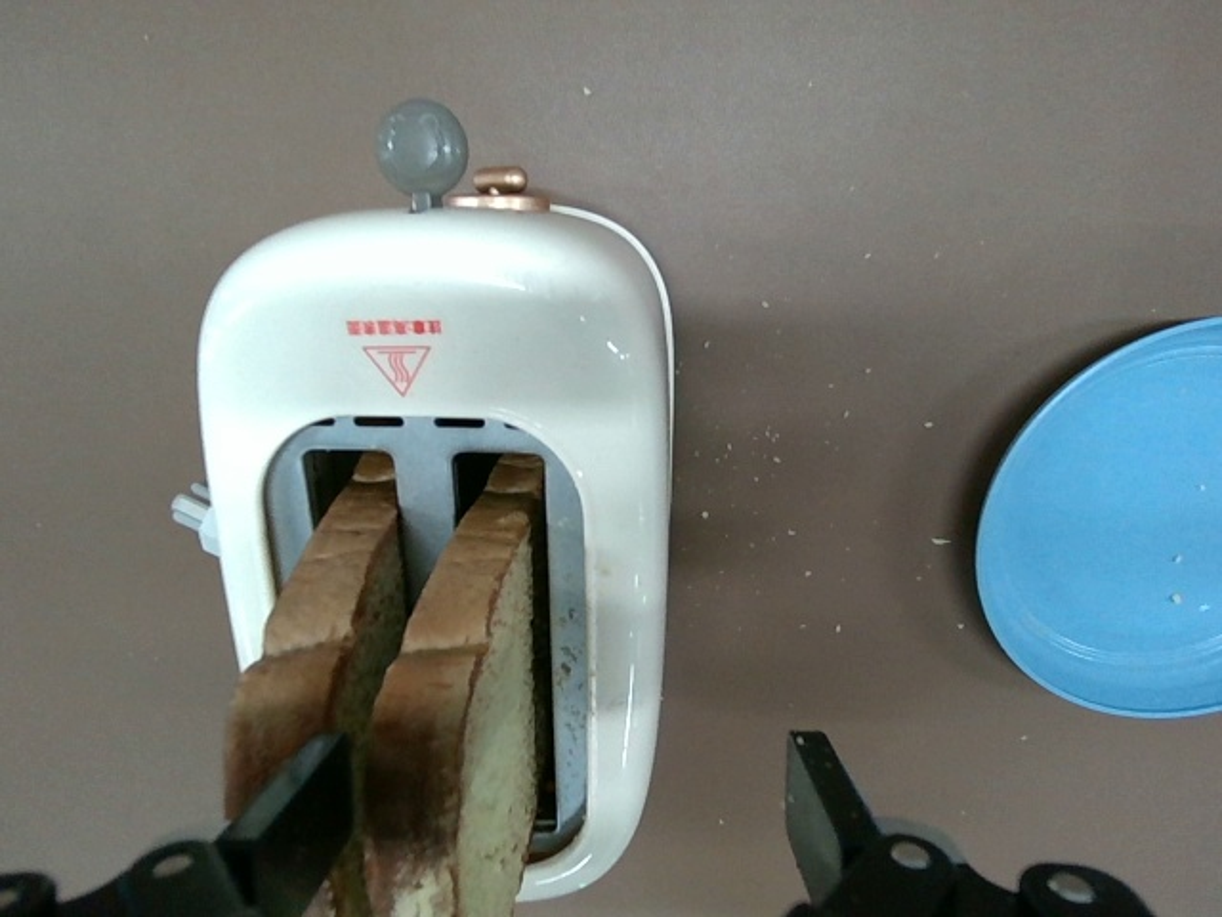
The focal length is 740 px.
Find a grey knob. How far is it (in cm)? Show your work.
Location: (422, 138)
Edge pixels: (389, 111), (453, 185)
Size in pixels = √((453 - 389)² + (185 - 111)²) = 98 px
Actual size ≈ 2.4 cm
Distance from the camera = focal length · actual size / size in pixels = 740 · 2.4 / 98 = 18.1 cm
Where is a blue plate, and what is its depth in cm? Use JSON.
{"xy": [1100, 524], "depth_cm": 35.4}
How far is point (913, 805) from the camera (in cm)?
41.9
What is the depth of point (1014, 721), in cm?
39.8
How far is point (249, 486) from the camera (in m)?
0.200
